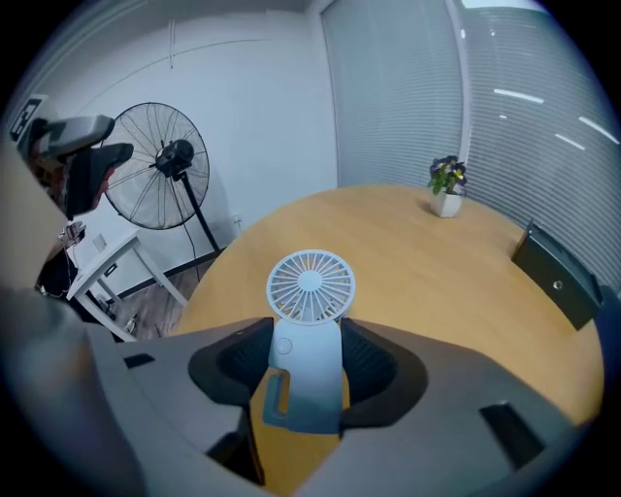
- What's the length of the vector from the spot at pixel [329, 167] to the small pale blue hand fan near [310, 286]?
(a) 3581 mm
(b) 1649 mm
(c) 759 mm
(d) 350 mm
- b
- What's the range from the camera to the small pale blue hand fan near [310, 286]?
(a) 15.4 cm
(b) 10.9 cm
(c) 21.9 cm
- b
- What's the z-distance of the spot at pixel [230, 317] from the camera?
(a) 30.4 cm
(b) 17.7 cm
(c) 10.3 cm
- b
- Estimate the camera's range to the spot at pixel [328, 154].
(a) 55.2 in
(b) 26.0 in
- a
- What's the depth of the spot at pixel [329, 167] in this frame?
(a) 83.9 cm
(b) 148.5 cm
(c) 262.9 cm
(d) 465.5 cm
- b
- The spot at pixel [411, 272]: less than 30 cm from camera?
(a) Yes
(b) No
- a
